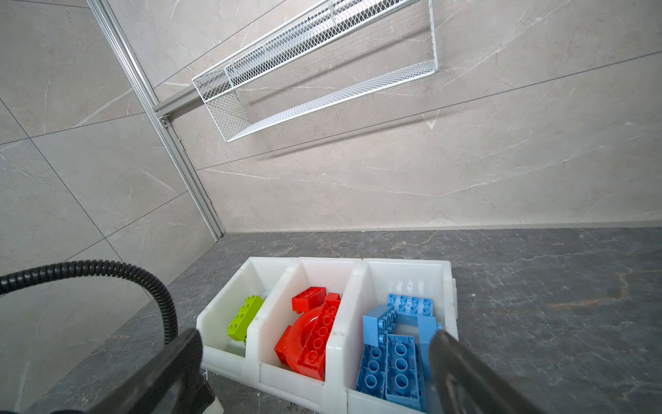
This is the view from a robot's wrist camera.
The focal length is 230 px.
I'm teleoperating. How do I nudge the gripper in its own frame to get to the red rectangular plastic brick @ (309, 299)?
left by 0.009 m, down by 0.197 m, forward by 0.202 m

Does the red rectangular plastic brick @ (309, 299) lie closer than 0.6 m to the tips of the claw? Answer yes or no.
yes

